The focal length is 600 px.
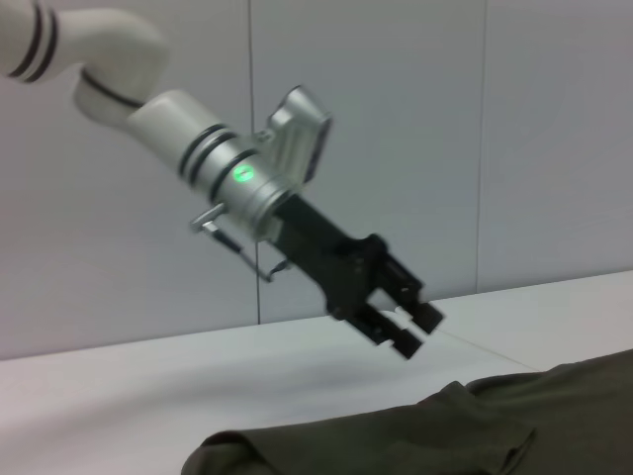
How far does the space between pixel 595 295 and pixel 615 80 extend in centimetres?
40.1

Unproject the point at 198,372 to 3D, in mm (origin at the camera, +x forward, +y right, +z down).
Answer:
(670, -139, 149)

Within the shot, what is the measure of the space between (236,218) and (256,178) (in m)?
0.037

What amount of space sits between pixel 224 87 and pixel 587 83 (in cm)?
66.0

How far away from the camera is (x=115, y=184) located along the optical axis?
754mm

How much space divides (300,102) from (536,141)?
64.8 cm

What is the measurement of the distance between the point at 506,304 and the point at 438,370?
1.085ft

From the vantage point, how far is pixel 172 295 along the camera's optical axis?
803mm

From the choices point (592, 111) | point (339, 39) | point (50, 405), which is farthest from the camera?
point (592, 111)

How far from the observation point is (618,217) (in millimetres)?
1146

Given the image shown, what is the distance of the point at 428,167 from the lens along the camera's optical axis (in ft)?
3.153

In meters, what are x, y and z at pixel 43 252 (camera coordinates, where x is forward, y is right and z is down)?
(0.727, -0.336, 0.016)

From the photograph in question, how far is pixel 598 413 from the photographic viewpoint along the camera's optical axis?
52.5 centimetres

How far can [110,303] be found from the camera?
0.769m

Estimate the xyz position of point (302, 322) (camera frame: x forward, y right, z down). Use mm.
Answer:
(869, -30, 121)

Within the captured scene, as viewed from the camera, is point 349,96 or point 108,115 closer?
point 108,115

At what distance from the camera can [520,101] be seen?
1.020 meters

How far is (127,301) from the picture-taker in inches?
30.62

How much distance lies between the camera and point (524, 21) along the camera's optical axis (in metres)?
0.996

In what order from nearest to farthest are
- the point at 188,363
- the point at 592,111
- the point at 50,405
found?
the point at 50,405 → the point at 188,363 → the point at 592,111

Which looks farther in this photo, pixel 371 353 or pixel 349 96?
pixel 349 96

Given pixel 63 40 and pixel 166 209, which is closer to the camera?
pixel 63 40

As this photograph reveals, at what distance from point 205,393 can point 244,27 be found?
479mm
